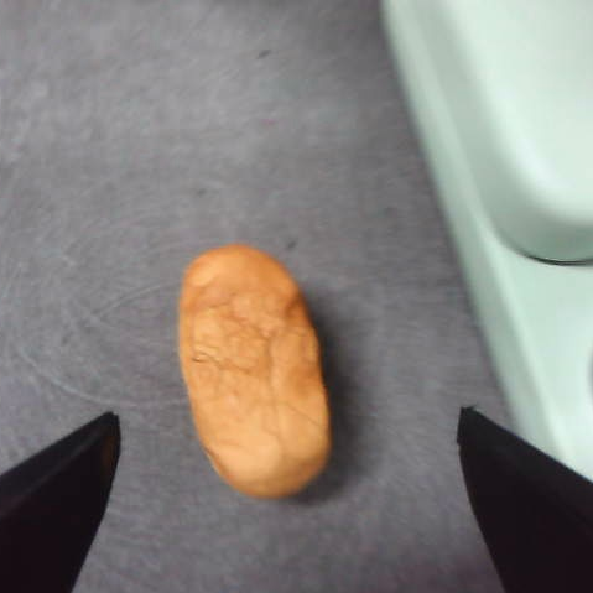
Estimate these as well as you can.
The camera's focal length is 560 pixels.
What's the camera depth reading for the potato at pixel (x=251, y=369)? No need to be exact. Don't use digits.
=> One hundred ninety-three millimetres.
How should I move, left or right, to get my gripper in line with the potato at pixel (x=251, y=369)?
=> Left.
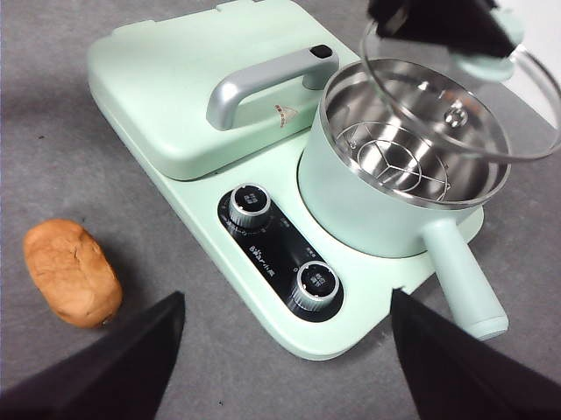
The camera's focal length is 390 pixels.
What's the camera depth reading for the steamer at pixel (x=367, y=205)? No need to be exact. Don't use digits.
=> Two hundred ninety-two millimetres.
How should I move, left or right, to get my gripper in line with the steamer at pixel (x=367, y=205)?
=> Right.
